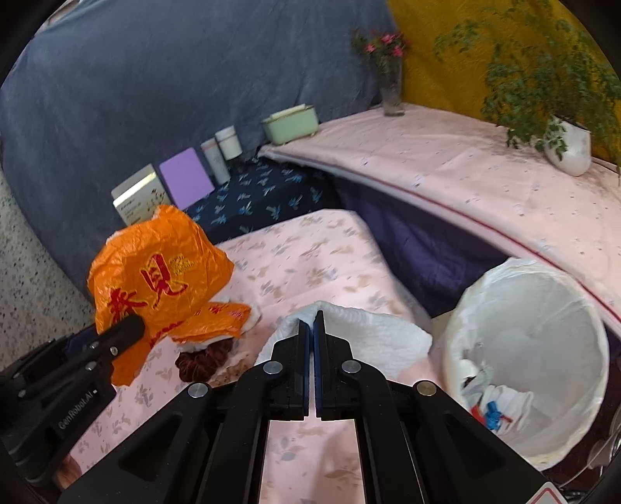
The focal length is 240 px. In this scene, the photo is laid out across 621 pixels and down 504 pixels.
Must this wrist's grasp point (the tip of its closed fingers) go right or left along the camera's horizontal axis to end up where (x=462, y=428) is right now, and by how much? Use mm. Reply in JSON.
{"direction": "right", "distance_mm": 42}

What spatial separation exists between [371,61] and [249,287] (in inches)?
41.74

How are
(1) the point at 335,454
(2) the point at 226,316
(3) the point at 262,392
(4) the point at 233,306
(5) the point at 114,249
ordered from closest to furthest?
(3) the point at 262,392, (5) the point at 114,249, (1) the point at 335,454, (2) the point at 226,316, (4) the point at 233,306

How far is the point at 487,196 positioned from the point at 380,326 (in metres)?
0.331

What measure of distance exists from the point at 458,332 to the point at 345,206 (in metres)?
0.716

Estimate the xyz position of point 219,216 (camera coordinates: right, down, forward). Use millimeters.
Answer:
(-277, -131, 671)

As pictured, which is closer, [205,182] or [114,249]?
[114,249]

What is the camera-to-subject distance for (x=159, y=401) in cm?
24.2

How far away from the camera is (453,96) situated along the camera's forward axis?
0.705 m

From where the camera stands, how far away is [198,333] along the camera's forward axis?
0.248 m

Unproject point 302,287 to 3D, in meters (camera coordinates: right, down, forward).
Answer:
(-0.014, 0.037, 0.337)

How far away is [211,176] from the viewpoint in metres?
0.892

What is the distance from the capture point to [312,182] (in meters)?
0.757

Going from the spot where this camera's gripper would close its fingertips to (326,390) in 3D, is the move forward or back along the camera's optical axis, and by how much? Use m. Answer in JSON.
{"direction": "back", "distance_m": 0.058}

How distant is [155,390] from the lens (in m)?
0.254

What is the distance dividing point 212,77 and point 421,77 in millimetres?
881

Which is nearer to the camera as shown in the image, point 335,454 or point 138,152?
point 335,454

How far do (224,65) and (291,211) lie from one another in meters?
0.665

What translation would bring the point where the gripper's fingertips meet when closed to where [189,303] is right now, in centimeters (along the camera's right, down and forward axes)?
(-9.0, -0.5, 2.7)

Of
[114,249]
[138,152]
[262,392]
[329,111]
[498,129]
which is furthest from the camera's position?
[329,111]

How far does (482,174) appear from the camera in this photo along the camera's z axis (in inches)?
14.80

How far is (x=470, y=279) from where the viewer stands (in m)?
0.569

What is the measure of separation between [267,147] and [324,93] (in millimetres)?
377

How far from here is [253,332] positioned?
0.300 m

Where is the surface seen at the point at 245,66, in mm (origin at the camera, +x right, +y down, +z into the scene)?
(-261, -765, 690)

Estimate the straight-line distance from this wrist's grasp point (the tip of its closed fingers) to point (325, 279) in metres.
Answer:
0.204
